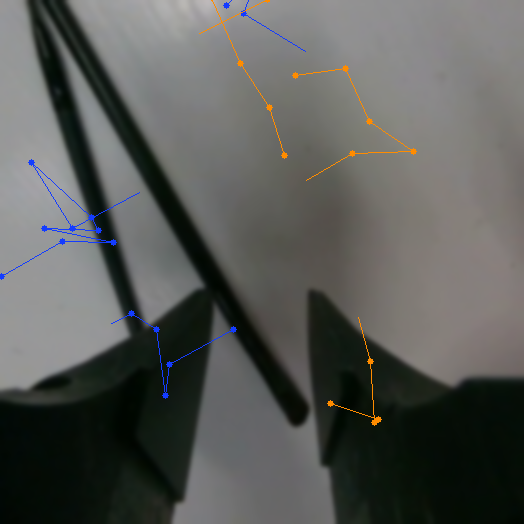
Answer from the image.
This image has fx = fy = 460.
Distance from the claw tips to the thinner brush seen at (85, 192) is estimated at six centimetres.
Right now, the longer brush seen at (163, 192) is five centimetres from the gripper tips.
